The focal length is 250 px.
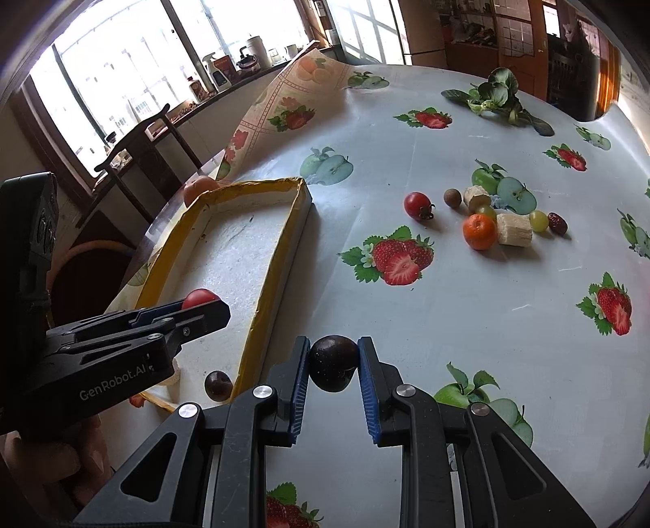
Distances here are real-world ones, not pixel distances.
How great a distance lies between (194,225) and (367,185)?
265mm

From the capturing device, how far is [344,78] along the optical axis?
0.42m

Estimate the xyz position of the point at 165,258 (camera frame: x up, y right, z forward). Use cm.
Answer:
(3.0, -23.2, 29.4)

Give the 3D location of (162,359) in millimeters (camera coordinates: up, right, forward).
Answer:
(-34, -72, 85)

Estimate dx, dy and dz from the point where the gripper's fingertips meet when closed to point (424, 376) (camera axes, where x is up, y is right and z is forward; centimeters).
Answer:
(-3.8, 7.0, 4.3)

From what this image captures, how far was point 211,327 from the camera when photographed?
150mm

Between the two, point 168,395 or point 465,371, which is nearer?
point 465,371

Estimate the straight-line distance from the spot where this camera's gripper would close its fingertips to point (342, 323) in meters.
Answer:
0.09

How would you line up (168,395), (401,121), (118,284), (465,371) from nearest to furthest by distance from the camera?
1. (465,371)
2. (168,395)
3. (401,121)
4. (118,284)

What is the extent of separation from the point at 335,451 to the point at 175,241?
0.33 m

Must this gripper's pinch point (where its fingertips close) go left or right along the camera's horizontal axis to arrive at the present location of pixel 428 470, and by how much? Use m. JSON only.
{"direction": "right", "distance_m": 0.021}

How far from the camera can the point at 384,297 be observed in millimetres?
223

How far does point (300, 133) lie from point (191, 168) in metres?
0.99

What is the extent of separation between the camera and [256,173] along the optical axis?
16.04 inches

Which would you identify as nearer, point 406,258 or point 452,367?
point 452,367

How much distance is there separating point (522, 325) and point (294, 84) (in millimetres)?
566

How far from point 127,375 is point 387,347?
0.18 metres

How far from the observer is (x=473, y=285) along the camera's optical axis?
203mm

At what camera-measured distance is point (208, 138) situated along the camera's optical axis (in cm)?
107.5

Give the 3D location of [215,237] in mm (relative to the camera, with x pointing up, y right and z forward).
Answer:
(61, -172, 339)

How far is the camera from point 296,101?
424 millimetres

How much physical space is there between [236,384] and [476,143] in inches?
16.41

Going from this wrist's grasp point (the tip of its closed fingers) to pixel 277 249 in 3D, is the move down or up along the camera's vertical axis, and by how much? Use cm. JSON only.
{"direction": "up", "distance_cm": 6.5}

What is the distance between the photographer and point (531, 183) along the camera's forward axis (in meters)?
0.24

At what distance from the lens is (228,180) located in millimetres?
429

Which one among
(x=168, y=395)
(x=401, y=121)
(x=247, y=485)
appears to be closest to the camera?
(x=247, y=485)

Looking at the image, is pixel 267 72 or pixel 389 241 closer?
pixel 389 241
